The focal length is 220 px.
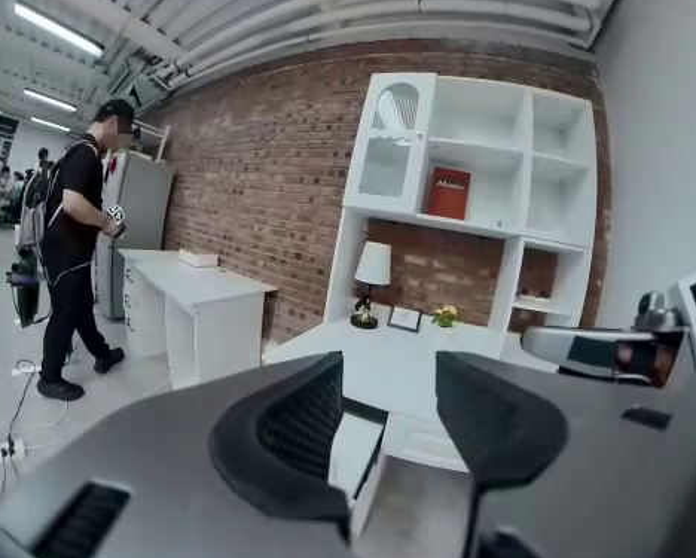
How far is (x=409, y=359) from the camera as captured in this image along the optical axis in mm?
771

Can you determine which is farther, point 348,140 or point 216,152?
point 216,152

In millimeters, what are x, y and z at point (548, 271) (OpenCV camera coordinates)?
(971, -1, 848)

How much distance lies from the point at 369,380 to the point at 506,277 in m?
0.660

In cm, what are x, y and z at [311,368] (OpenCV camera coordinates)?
(-1.5, 3.6, 9.0)

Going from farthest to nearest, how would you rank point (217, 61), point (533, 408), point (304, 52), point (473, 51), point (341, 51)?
1. point (217, 61)
2. point (304, 52)
3. point (341, 51)
4. point (473, 51)
5. point (533, 408)

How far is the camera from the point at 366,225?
3.867 feet

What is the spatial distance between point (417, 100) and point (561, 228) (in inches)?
35.13

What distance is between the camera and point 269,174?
145.5cm

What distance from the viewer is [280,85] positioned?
4.565 ft

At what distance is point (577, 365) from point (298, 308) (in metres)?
1.418

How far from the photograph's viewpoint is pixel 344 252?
0.997 m

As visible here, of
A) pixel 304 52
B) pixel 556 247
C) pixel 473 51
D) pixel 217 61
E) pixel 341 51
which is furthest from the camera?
pixel 217 61

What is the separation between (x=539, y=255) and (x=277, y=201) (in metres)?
1.578

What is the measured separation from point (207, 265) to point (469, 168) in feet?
6.023

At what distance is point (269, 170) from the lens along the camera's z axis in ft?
4.764

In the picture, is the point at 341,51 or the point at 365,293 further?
the point at 341,51

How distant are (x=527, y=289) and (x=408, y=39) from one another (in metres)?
1.768

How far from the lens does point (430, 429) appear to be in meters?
0.484

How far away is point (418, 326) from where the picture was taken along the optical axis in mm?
1032

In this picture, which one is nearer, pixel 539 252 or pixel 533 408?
pixel 533 408

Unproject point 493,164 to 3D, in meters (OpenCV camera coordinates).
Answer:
(0.629, -0.496, 0.774)

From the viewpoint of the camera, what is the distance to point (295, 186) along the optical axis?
4.502ft
